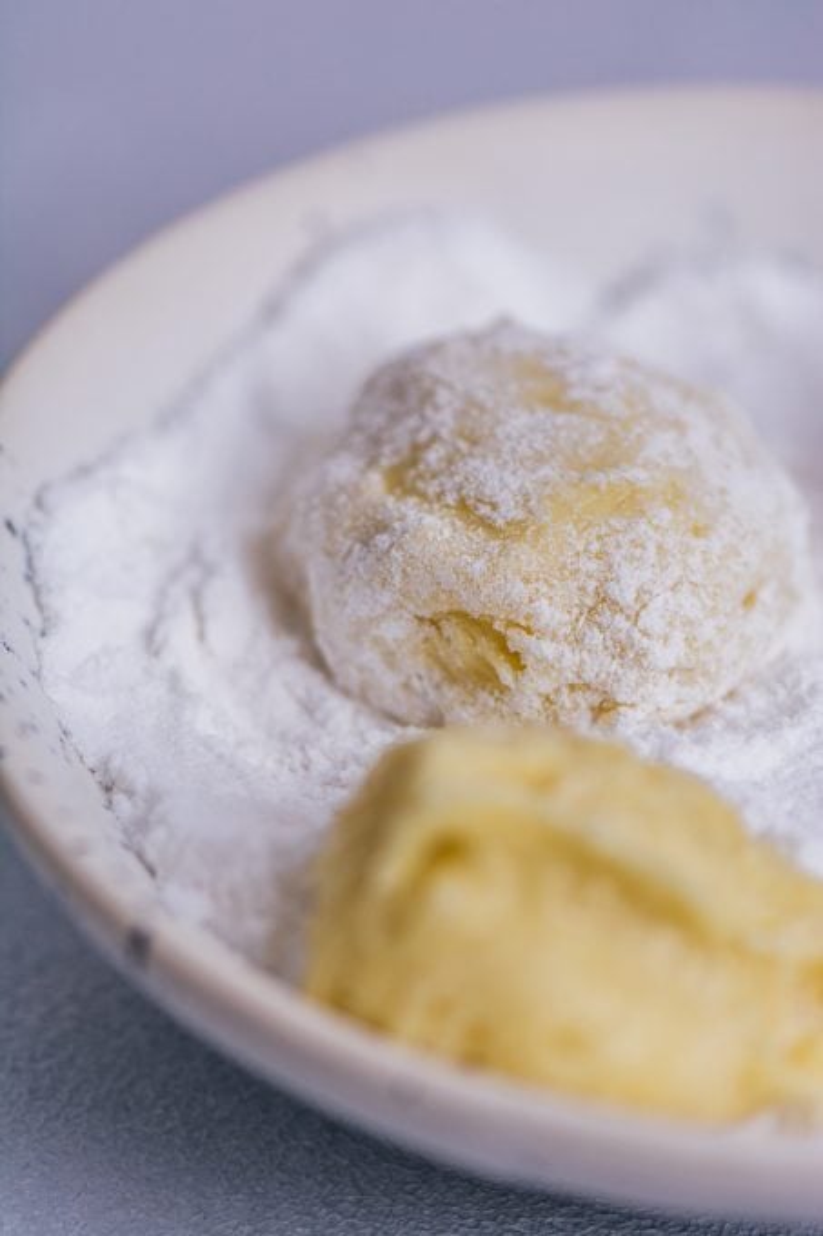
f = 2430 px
Before I do anything, I need to know how wide the round cookie dough ball @ (544, 538) is.
A. 25 mm B. 16 mm C. 39 mm
-> C
